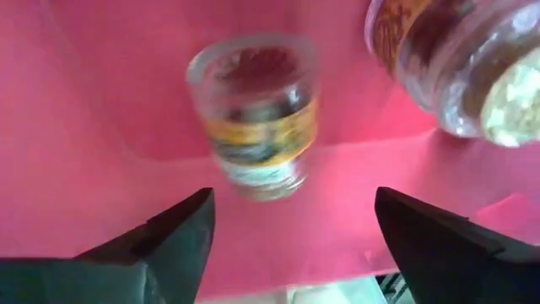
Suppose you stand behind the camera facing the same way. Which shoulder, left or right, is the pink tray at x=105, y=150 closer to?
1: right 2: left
2
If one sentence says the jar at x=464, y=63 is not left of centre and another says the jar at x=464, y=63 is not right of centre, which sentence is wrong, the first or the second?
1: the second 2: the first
1
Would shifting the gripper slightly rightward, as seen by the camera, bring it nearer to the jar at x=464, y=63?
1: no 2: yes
2
